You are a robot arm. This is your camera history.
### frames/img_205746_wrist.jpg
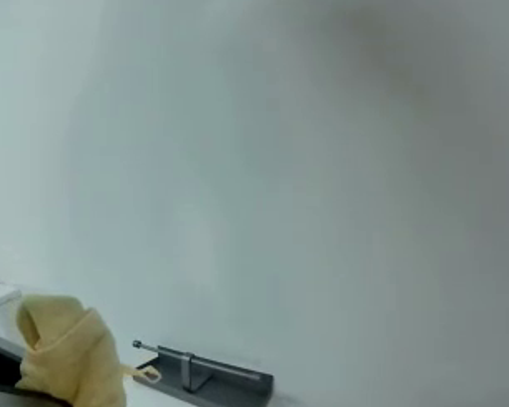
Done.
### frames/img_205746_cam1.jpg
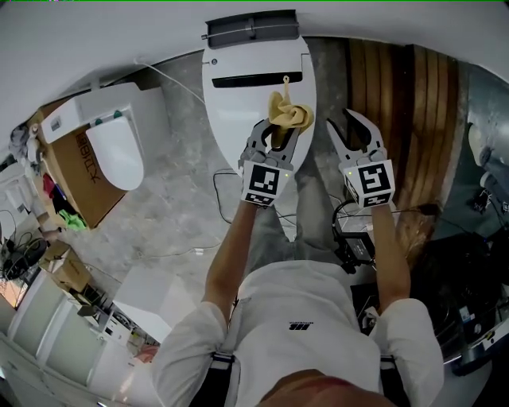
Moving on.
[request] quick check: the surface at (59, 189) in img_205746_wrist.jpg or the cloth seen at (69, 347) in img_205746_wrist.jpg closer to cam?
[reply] the cloth seen at (69, 347) in img_205746_wrist.jpg
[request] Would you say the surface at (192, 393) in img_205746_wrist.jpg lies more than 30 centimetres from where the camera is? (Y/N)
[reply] Y
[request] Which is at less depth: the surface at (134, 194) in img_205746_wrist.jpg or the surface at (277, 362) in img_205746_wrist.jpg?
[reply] the surface at (277, 362) in img_205746_wrist.jpg
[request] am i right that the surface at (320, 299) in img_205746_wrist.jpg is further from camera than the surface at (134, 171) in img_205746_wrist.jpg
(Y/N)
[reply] N
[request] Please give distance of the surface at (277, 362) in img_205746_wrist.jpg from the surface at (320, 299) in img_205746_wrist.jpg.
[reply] about 15.2 centimetres
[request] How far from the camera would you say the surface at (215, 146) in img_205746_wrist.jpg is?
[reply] about 42.3 centimetres
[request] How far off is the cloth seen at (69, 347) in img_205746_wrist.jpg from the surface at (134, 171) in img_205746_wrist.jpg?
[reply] about 44.3 centimetres
